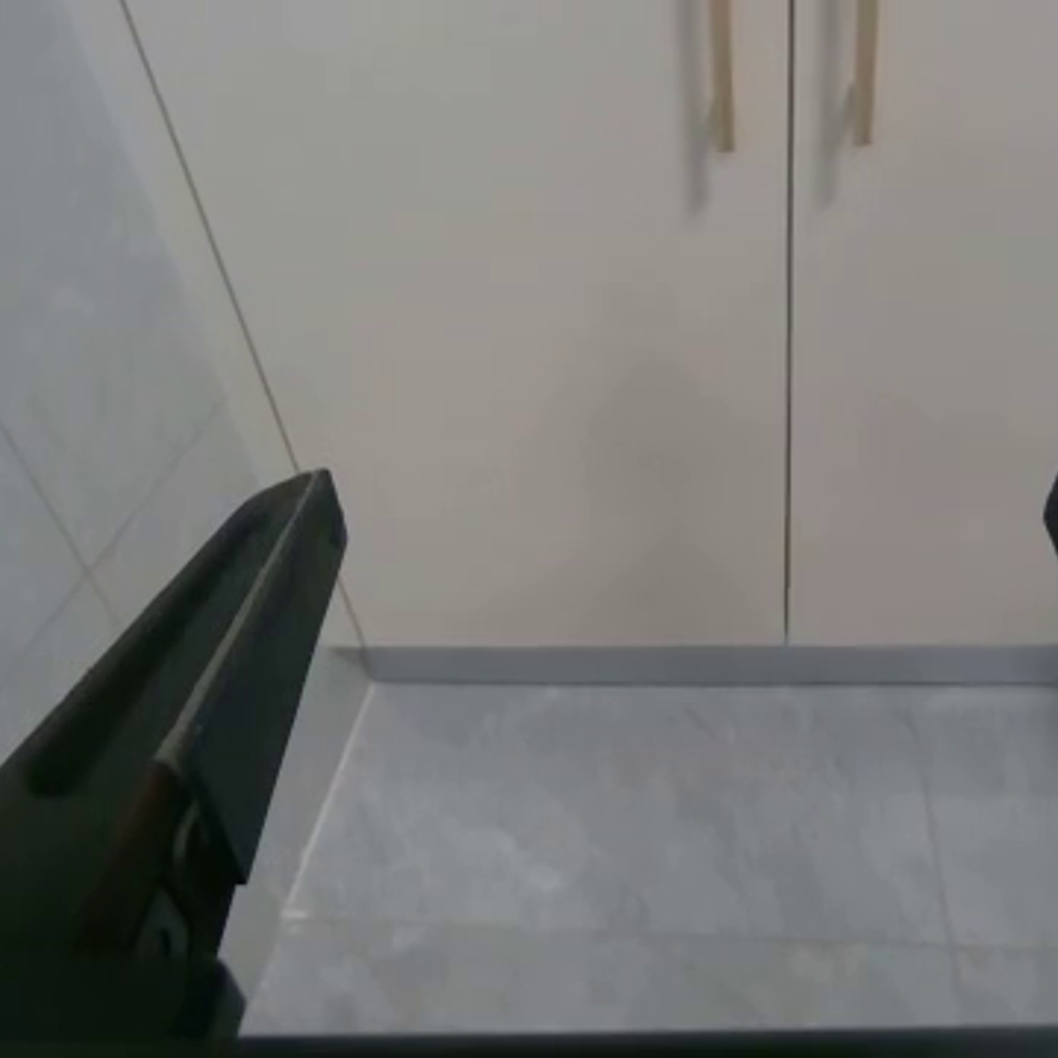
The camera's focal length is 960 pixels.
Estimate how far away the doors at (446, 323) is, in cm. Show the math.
Actual size ~ 40.5 cm
Edges: (245, 323), (786, 323)
Apparent size = 786 - 245 = 541 px
Distance from the camera = focal length * actual size / apparent size = 960 * 40.5 / 541 = 71.9 cm
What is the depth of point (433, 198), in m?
0.651
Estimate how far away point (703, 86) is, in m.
0.596
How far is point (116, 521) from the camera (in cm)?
62.7
